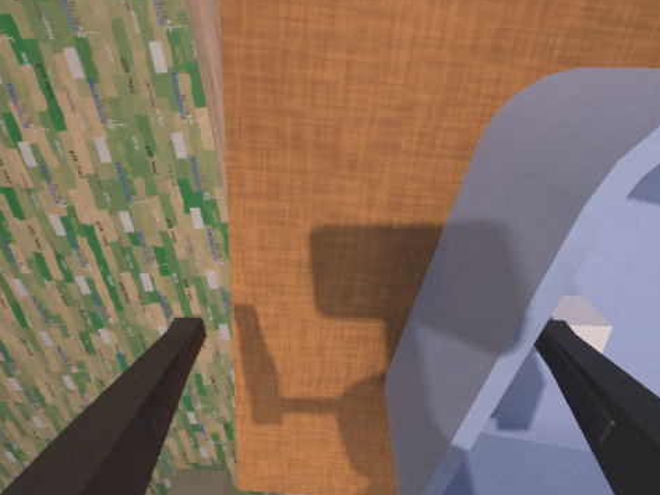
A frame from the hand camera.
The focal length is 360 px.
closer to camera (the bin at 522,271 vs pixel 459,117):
The bin at 522,271
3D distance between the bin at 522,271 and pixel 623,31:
95 mm
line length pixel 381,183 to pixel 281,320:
81 mm
